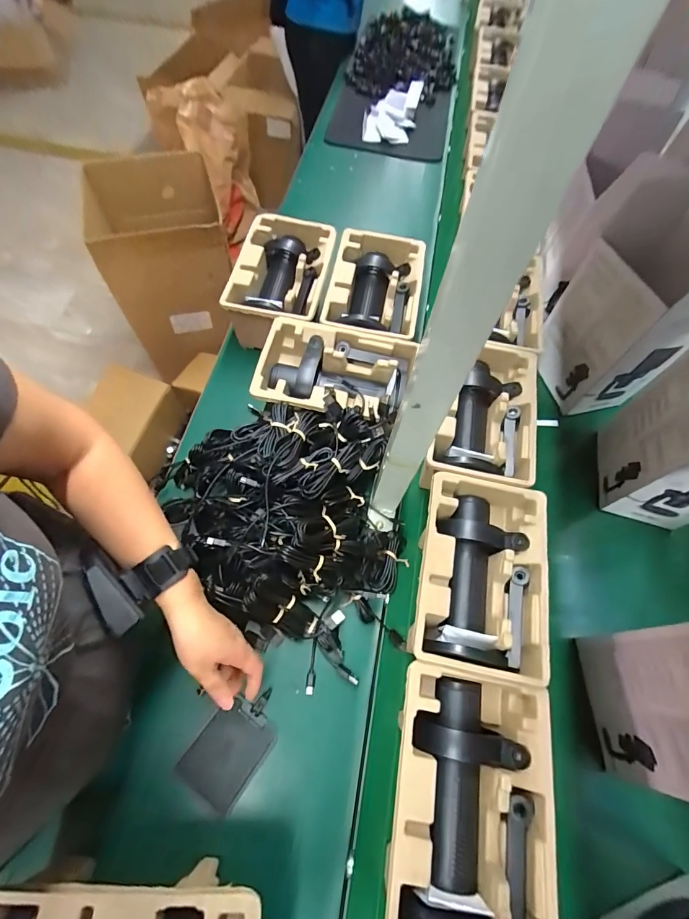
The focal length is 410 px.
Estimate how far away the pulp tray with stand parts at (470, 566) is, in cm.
50.1
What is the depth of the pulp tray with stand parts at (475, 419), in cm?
60.3
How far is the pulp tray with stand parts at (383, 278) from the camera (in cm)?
68.4
